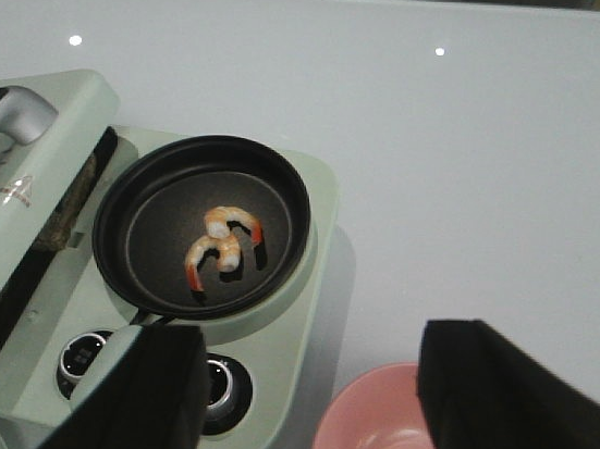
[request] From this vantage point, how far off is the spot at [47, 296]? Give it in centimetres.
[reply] 40.1 centimetres
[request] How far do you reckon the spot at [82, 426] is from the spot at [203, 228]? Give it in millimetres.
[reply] 353 millimetres
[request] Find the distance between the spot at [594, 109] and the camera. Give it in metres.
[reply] 0.555 metres
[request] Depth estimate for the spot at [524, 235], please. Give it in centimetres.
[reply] 47.5 centimetres
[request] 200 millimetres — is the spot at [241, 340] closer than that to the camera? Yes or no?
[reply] no
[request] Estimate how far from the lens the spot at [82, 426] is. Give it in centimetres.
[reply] 8.0 centimetres
